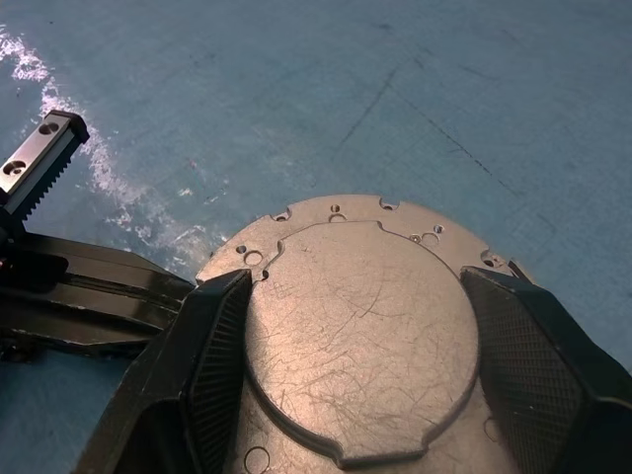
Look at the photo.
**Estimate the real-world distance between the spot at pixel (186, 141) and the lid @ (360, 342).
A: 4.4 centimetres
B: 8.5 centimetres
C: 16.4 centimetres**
C: 16.4 centimetres

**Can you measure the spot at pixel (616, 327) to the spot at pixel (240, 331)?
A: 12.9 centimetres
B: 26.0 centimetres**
A: 12.9 centimetres

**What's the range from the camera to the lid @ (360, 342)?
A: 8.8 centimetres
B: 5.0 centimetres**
A: 8.8 centimetres

